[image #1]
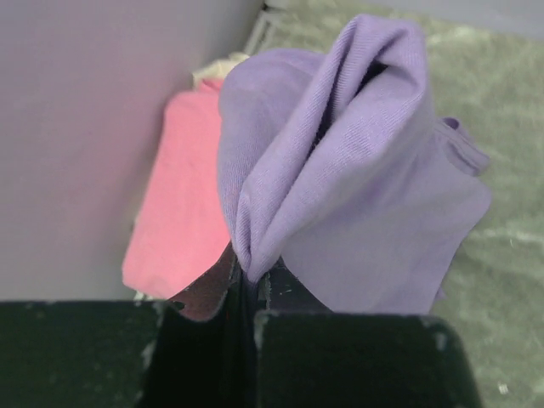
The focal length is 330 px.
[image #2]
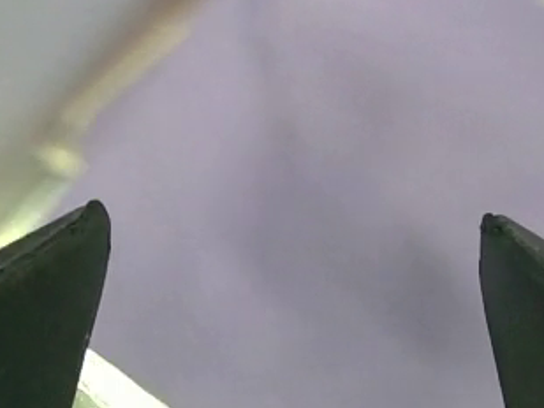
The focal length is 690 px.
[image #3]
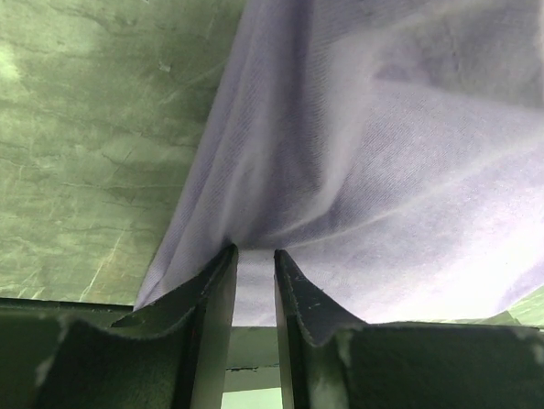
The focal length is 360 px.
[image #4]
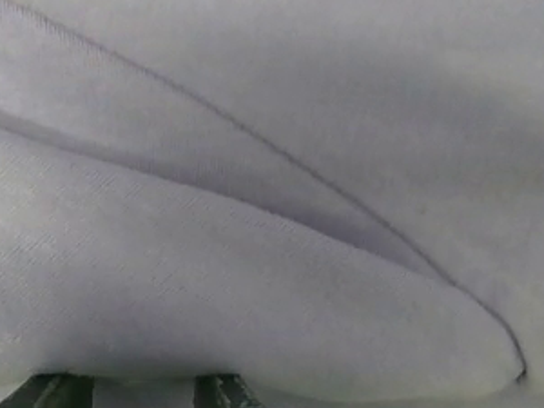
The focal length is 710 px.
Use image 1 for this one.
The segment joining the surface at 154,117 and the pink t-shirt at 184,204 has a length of 9.7 cm.
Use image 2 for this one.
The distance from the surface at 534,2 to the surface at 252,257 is 16.5 cm.
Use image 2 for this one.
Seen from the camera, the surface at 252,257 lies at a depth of 29.0 cm.
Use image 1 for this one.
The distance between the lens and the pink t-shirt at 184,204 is 32.2 cm.
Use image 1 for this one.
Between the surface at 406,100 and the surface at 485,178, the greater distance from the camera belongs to the surface at 485,178.
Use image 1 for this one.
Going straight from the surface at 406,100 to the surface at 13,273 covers 32.2 cm.
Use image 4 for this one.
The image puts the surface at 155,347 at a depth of 13.8 cm.
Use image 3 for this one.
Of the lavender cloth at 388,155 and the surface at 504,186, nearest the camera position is the lavender cloth at 388,155.
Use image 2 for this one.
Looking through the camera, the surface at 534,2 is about 28.9 cm away.
